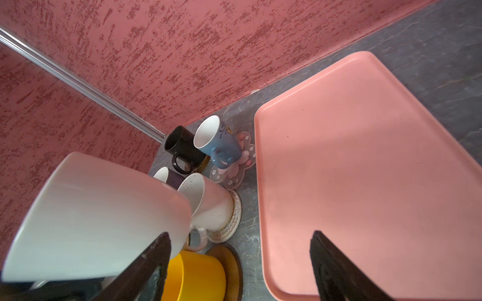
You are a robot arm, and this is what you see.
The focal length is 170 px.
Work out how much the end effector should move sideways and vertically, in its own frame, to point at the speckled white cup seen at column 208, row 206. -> To line the gripper up with the speckled white cup seen at column 208, row 206 in its own frame, it should move 4.8 cm left and 13.2 cm down.
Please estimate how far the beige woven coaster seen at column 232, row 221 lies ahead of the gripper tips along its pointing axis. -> Looks like 18.0 cm.
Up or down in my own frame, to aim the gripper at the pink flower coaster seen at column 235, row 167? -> To aim directly at the pink flower coaster seen at column 235, row 167, the end effector must shift, in its own frame, down.
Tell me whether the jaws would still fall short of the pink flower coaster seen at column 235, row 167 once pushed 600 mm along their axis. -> No.
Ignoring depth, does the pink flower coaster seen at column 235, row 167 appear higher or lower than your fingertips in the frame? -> In the frame, the pink flower coaster seen at column 235, row 167 appears higher than the fingertips.
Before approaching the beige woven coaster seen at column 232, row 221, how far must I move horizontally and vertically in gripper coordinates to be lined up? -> Move the gripper 0.8 cm left and 19.4 cm down.
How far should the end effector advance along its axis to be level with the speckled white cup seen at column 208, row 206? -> 15.8 cm or so.
